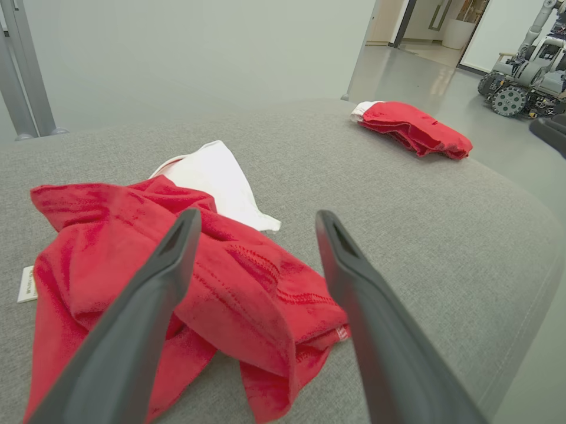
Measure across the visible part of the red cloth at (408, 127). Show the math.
True span ~ 16.7 cm
Edge pixels: (371, 107), (464, 157)
Apparent span = sqrt((464 - 371)**2 + (157 - 107)**2) = 106 px
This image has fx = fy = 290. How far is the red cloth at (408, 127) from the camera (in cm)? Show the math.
Distance from the camera = focal length * true span / apparent span = 290 * 16.7 / 106 = 45.7 cm
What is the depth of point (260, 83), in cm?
86.9
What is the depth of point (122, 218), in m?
0.168
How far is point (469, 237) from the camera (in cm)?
31.4
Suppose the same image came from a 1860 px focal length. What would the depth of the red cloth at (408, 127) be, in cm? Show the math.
Distance from the camera = focal length * true span / apparent span = 1860 * 16.7 / 106 = 293.0 cm
